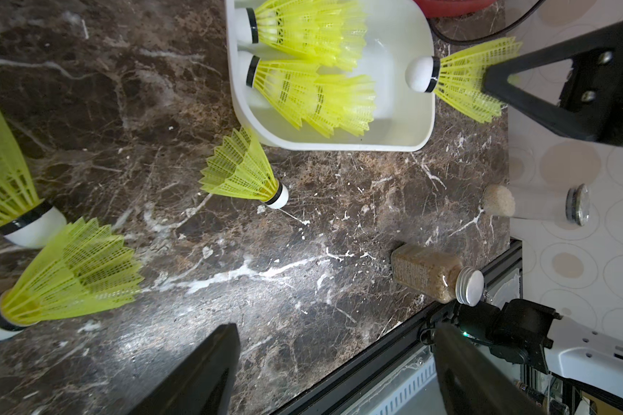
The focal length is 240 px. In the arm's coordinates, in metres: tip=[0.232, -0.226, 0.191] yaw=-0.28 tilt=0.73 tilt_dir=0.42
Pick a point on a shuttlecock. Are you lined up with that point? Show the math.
Shuttlecock: pixel (75, 278)
Where the gripper would land, going straight down: (234, 246)
Error right in the picture: about -0.099 m
Error up in the picture: about 0.006 m (measured in the arm's xy plane; from this camera angle, the point appears below the landing spot)
Picture right, in the arm's axes = (cos(yaw), sin(yaw)) = (cos(-0.28), sin(-0.28)) = (0.961, -0.276)
Picture up, in the arm's axes = (-sin(yaw), cos(yaw)) = (0.276, 0.961)
Move = error right * picture right + error up * picture up = -0.099 * (0.961, -0.276) + 0.006 * (0.276, 0.961) = (-0.093, 0.033) m
Goal = tip + move = (0.232, -0.226) + (-0.093, 0.033) = (0.139, -0.193) m
Length of the move = sqrt((-0.093)^2 + 0.033^2) = 0.099 m
Lined up (within 0.02 m)? 0.099 >= 0.02, so no
